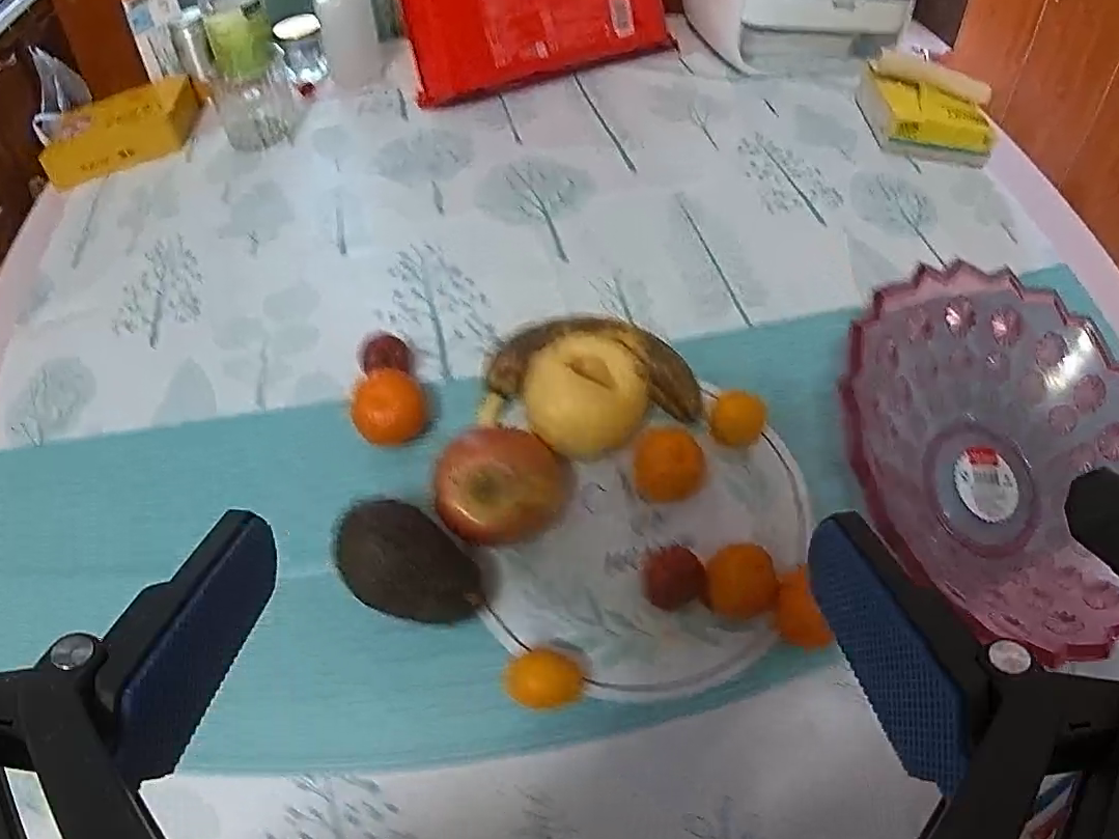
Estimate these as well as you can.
> So that the arms' paths don't cross, which object should the right-hand arm in the image handle, the dark avocado or the yellow pear?
The yellow pear
> Suppose the yellow pear and the dark avocado switched positions. On which side of the yellow pear would the dark avocado then be, right or left?
Right
> If you pan a magnifier upward starting at the photo's bottom edge, which of the dark avocado or the yellow pear does it pass over first?
The dark avocado
